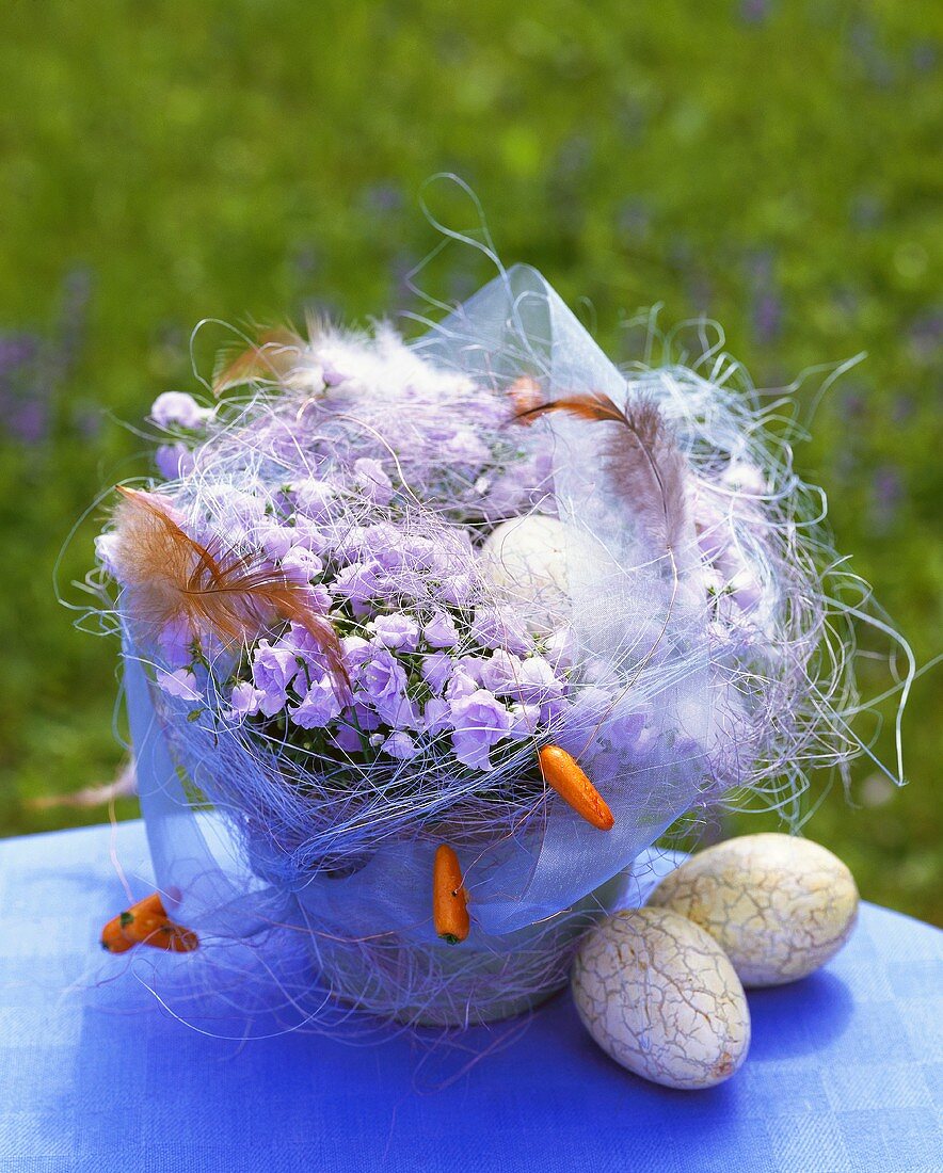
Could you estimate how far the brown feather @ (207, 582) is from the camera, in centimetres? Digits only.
58.8
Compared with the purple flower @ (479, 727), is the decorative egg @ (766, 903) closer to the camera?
No.
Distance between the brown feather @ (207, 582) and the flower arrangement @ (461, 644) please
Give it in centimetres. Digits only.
7.3
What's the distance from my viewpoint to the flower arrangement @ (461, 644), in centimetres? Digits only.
58.6
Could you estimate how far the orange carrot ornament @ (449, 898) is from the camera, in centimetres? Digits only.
58.2
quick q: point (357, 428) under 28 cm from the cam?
No.
